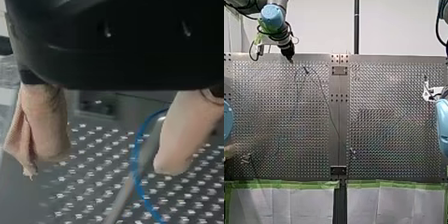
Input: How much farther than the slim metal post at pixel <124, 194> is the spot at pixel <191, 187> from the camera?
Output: approximately 11.3 cm
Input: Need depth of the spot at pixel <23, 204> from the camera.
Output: approximately 34.1 cm
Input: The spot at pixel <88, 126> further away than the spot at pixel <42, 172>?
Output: yep
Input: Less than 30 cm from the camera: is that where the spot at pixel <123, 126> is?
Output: nope
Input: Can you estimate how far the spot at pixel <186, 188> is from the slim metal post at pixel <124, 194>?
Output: approximately 13.1 cm
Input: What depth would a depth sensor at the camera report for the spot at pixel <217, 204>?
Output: approximately 40.4 cm
